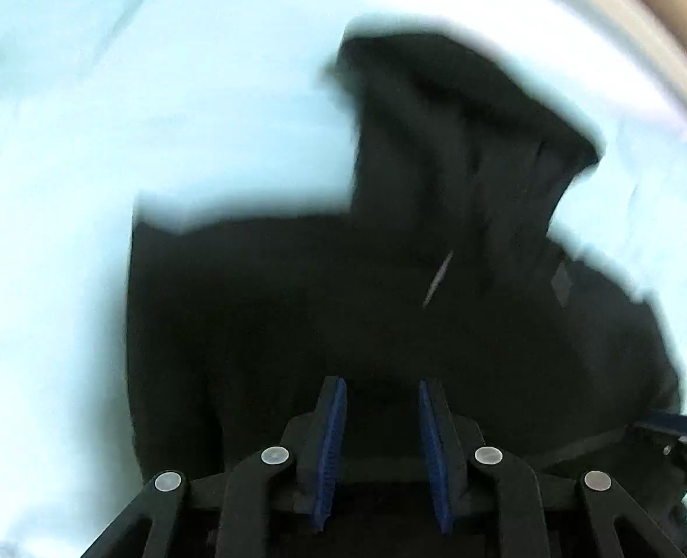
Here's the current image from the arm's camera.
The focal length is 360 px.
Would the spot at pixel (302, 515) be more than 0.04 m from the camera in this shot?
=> yes
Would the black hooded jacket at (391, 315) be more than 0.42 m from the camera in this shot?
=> no
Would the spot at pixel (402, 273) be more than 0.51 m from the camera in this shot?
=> no
